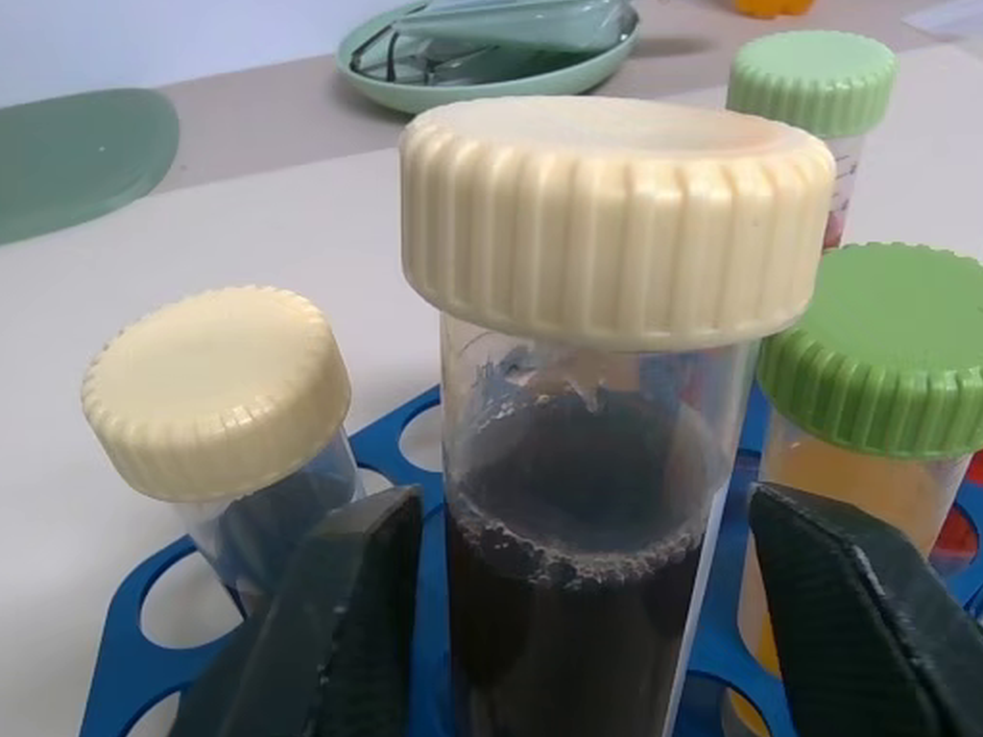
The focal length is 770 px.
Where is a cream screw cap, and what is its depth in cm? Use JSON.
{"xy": [219, 392], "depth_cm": 9.9}
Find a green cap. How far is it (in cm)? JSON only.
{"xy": [914, 350], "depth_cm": 9.4}
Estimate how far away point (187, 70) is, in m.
0.531
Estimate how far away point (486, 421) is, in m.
0.068
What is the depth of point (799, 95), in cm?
15.5
